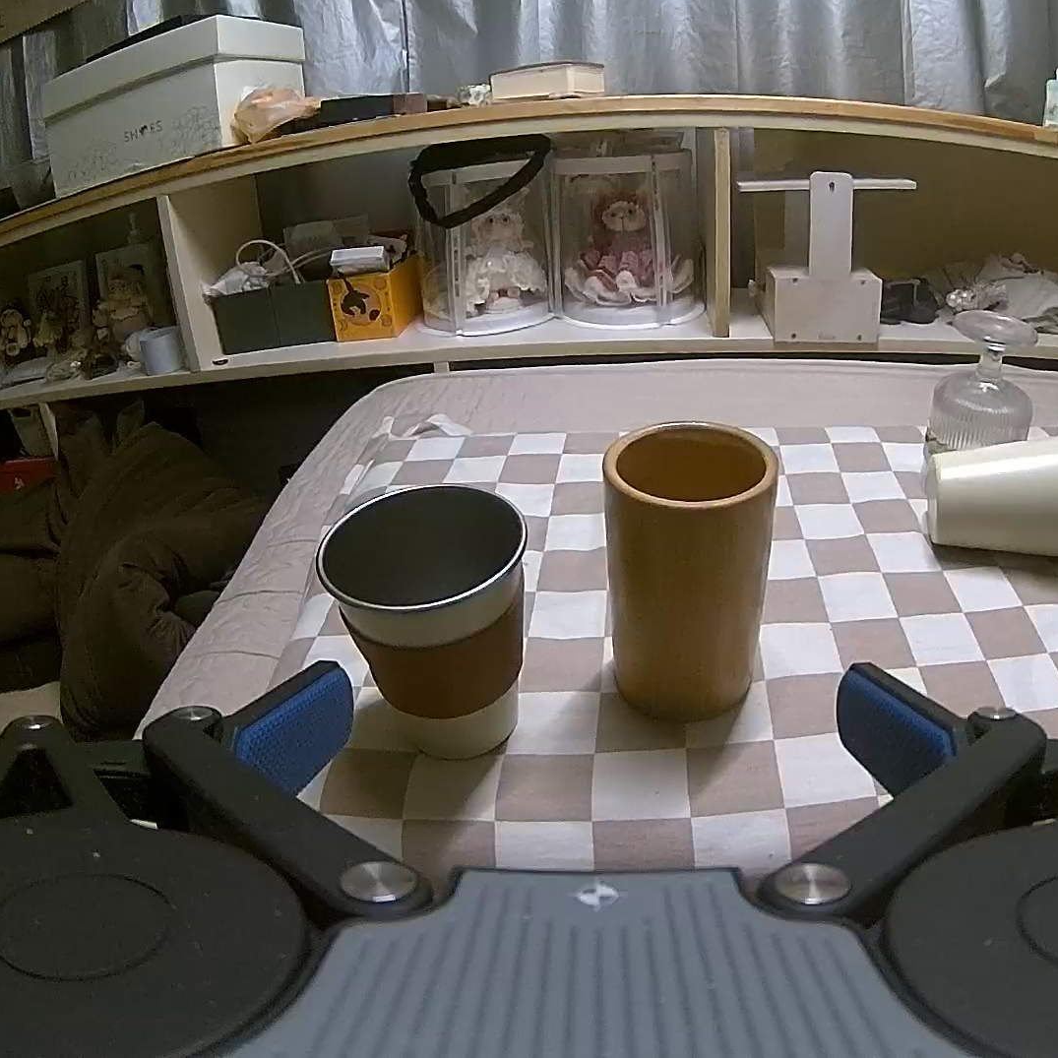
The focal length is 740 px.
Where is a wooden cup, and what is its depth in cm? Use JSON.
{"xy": [689, 567], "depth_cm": 28.4}
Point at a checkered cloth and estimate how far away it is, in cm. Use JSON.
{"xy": [942, 646], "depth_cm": 35.6}
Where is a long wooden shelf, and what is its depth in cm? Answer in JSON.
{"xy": [696, 117], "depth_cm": 72.1}
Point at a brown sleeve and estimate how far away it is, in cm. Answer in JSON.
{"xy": [451, 671], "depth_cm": 27.8}
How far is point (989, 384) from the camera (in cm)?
44.4
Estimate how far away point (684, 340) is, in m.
0.85
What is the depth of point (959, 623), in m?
0.37
